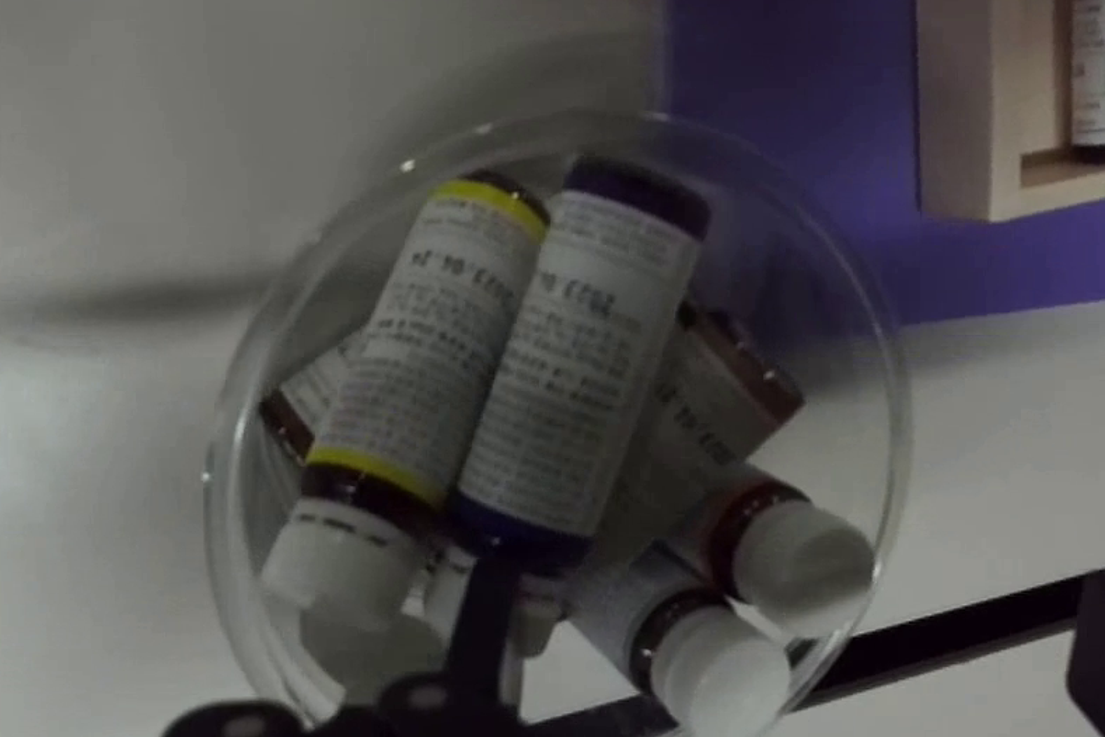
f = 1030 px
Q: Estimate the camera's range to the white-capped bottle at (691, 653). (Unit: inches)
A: Approximately 6.8in.
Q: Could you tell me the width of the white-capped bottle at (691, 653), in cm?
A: Approximately 2.1cm.
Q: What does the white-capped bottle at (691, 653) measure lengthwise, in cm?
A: Approximately 3.9cm.
